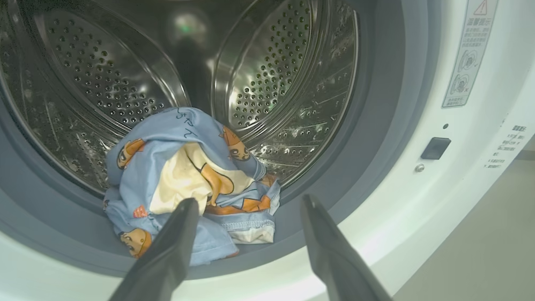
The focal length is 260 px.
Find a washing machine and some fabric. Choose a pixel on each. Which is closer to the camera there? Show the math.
Washing machine: at (329, 59), depth ≈ 49.7 cm
Fabric: at (181, 158), depth ≈ 23.2 cm
Depths: 23.2 < 49.7
Answer: fabric
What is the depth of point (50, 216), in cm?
19.8
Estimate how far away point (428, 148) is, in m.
0.235
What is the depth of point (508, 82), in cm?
19.5
